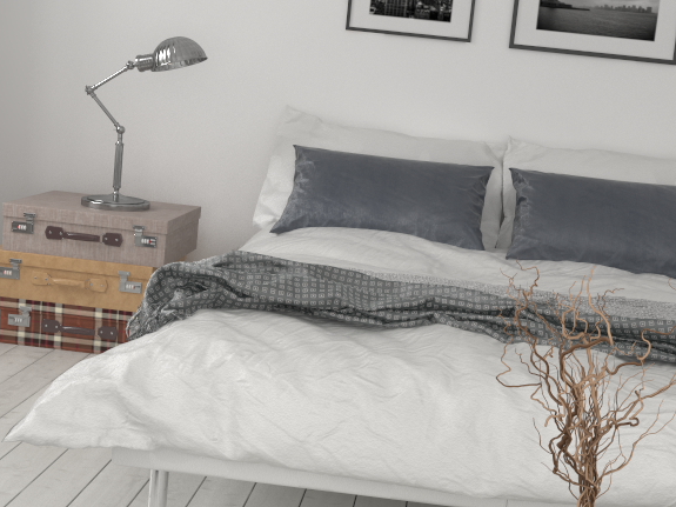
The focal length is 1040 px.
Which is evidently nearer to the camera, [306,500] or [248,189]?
[306,500]

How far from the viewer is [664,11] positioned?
434 cm

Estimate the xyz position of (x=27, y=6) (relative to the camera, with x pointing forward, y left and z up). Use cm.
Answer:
(467, 137, 109)

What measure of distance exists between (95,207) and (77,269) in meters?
0.26

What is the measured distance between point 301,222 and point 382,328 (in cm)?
124

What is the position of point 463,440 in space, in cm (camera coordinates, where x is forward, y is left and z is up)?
(232, -28, -42)

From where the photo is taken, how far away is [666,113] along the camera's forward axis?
14.5 ft

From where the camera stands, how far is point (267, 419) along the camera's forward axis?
2362 mm

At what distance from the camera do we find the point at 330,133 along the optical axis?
434cm

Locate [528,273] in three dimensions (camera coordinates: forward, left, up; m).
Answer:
(3.70, -0.68, -0.07)

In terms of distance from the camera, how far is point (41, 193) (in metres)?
4.43

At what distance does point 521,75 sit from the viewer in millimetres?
4459

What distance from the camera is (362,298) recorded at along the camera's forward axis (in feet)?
9.33

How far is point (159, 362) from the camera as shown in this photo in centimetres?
245

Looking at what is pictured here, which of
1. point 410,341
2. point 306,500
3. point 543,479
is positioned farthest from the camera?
point 306,500

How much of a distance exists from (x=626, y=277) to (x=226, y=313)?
5.17 feet

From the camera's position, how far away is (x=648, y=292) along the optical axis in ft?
11.0

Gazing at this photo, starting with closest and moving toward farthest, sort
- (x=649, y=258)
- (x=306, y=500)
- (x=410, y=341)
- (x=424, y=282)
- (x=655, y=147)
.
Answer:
(x=410, y=341) < (x=306, y=500) < (x=424, y=282) < (x=649, y=258) < (x=655, y=147)

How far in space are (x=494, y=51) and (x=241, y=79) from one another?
3.66ft

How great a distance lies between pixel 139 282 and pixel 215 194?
30.5 inches

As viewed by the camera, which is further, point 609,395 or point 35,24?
point 35,24

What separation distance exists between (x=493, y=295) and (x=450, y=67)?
6.23ft

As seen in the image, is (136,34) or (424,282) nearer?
(424,282)
